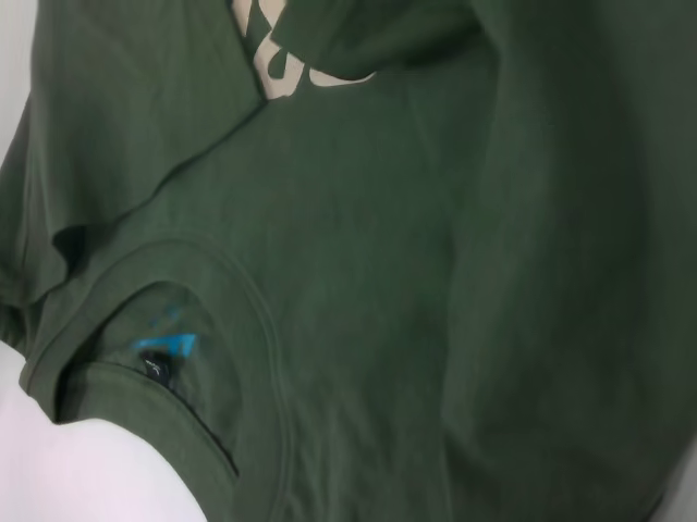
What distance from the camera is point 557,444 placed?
7.02 inches

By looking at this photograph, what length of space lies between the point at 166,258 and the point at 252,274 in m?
0.059

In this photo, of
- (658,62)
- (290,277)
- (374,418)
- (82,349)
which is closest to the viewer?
(658,62)

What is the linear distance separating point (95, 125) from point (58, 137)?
0.019 metres

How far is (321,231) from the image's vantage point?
0.247m

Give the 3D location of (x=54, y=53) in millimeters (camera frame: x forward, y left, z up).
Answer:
(347, 156, 110)

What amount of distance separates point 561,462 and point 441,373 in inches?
1.80

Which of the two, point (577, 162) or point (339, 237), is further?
point (339, 237)

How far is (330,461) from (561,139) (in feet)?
0.440

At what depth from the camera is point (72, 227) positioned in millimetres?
334

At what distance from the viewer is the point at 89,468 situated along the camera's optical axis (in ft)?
1.137

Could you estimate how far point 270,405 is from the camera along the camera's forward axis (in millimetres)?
258

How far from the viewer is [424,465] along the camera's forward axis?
21.1 centimetres

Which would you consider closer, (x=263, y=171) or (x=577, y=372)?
(x=577, y=372)

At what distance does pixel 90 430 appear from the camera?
0.349 meters

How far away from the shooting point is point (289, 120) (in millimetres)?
264

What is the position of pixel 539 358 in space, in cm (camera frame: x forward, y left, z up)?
(17.8, -5.0, -2.5)

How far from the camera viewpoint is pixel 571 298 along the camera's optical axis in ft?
0.576

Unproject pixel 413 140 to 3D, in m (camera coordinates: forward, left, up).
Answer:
(0.224, -0.020, 0.042)

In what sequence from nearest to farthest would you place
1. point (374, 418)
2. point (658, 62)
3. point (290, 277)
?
point (658, 62) < point (374, 418) < point (290, 277)

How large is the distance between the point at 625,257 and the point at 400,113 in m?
0.093

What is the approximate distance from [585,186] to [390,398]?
0.305ft

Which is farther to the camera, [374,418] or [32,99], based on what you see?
[32,99]
